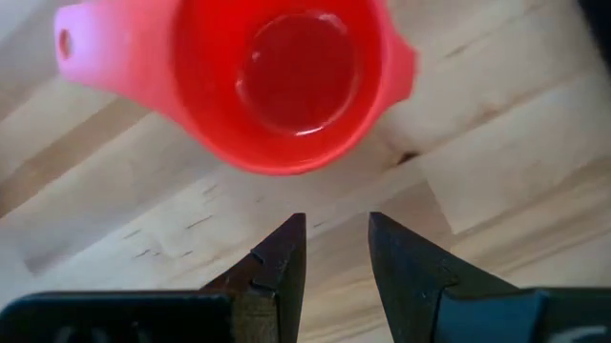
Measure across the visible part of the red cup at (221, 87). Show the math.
True span ≈ 12.2 cm
Edges: (98, 87), (411, 87)
Span in pixels = 411 - 98 = 313 px
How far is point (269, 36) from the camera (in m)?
0.149
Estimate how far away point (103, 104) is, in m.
0.170
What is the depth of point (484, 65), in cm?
14.1
